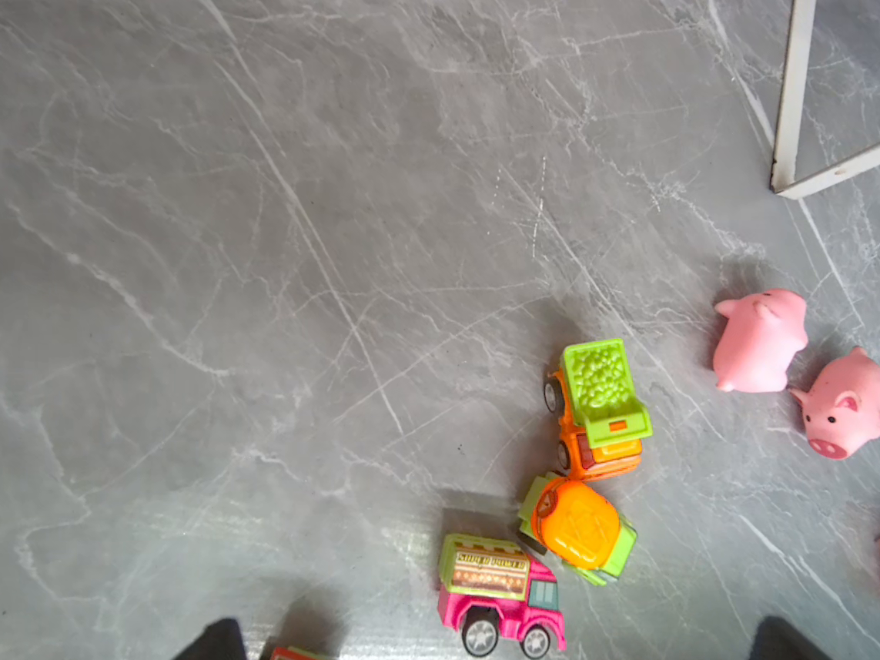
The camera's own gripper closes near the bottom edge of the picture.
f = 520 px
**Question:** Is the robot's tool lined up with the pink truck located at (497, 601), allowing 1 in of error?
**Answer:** No.

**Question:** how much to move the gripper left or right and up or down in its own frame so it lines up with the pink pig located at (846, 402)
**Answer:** It's 6.1 in to the right and 1.3 in down in the gripper's frame.

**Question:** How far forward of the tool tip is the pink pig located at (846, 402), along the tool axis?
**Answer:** That'd be 5.2 in.

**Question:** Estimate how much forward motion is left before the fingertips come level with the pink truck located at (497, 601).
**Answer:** 2.7 in in the pointing direction.

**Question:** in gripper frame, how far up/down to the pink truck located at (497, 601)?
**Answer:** Move the gripper 2.8 in down.

